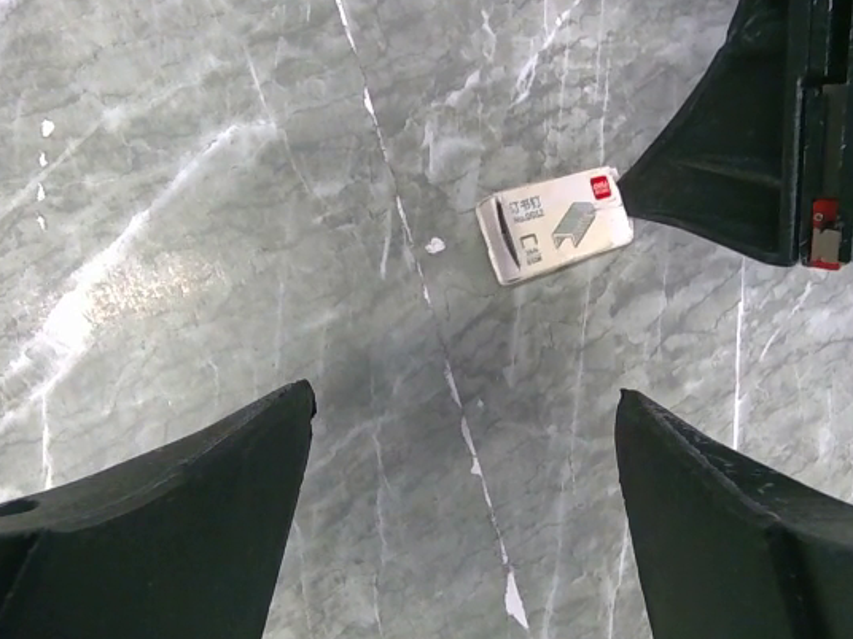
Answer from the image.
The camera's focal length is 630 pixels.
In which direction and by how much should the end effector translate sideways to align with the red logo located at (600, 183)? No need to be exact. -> Right: 0.05 m.
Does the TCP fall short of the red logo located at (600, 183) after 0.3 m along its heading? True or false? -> False.
